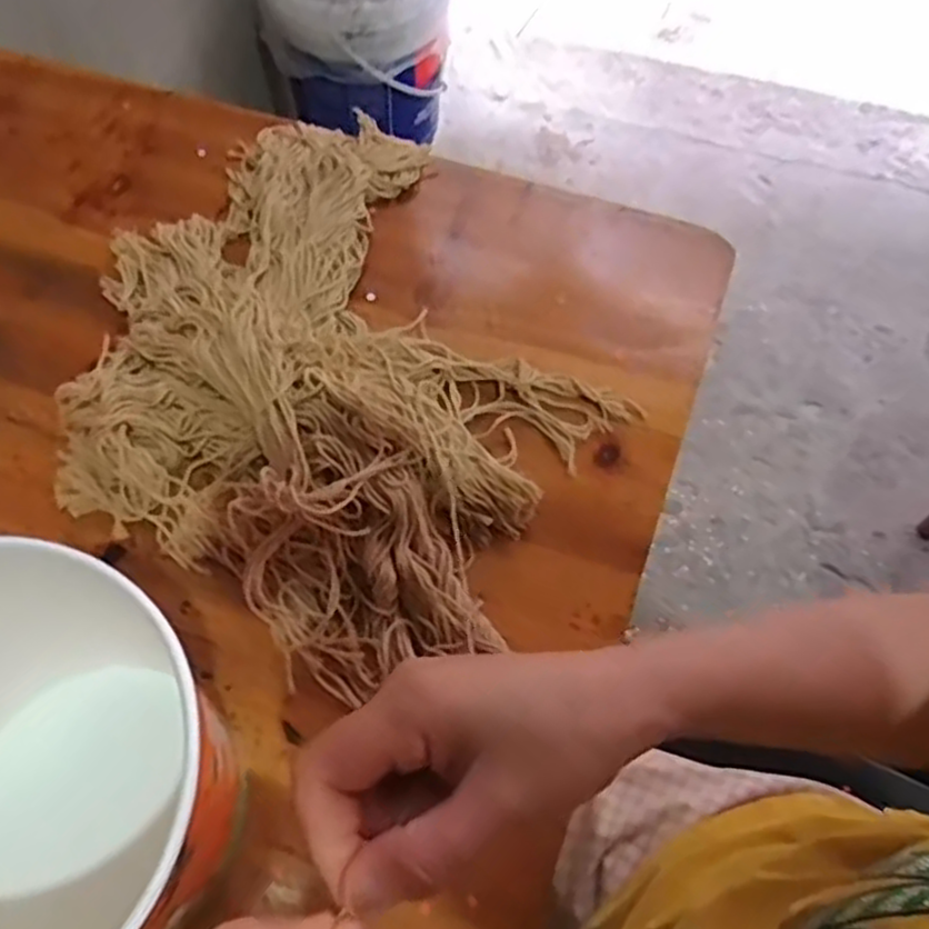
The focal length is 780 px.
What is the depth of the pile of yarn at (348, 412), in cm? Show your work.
Edge pixels: (114, 234), (530, 520)
Actual span: about 28.6 cm
Span in the image = sqrt((530 - 114)^2 + (520 - 234)^2) = 505 px
Depth = focal length * actual span / span in the image = 780 * 28.6 / 505 = 44.2 cm
